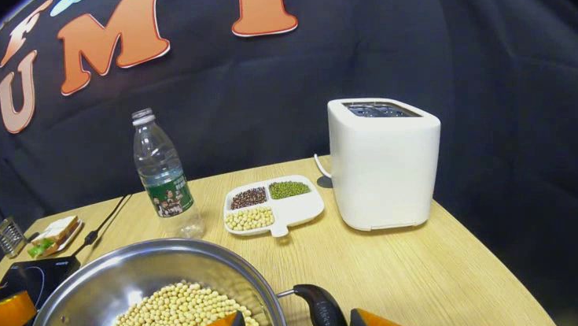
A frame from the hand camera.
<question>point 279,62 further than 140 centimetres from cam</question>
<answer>No.</answer>
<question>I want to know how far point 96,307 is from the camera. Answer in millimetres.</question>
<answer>174 millimetres.</answer>
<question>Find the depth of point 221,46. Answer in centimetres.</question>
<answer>52.8 centimetres.</answer>
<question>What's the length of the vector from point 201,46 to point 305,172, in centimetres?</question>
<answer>42.0 centimetres.</answer>
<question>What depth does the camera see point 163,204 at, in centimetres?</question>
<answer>29.9 centimetres.</answer>
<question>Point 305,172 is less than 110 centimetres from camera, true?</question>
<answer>Yes.</answer>
